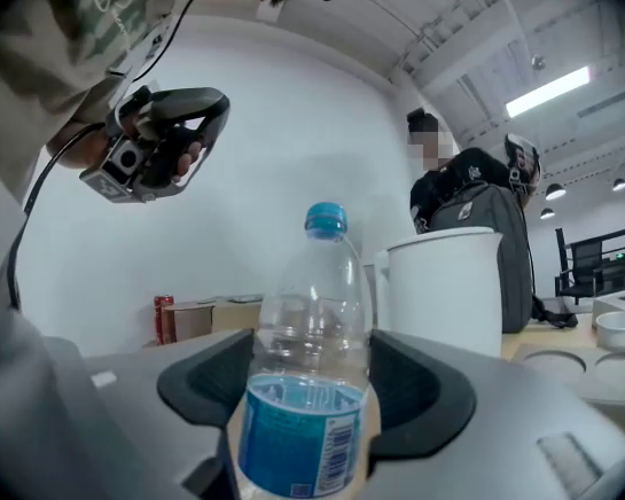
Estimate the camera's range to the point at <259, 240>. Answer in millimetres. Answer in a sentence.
The point at <259, 240> appears at a camera distance of 581 millimetres.
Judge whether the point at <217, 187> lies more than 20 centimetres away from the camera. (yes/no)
yes
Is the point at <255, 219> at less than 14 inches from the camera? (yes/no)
no
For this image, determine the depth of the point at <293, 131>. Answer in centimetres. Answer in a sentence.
The distance between the lens and the point at <293, 131> is 72.3 centimetres.
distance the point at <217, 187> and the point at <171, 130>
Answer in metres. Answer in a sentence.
A string stretched from the point at <217, 187> to the point at <171, 130> would measure 0.465 metres.
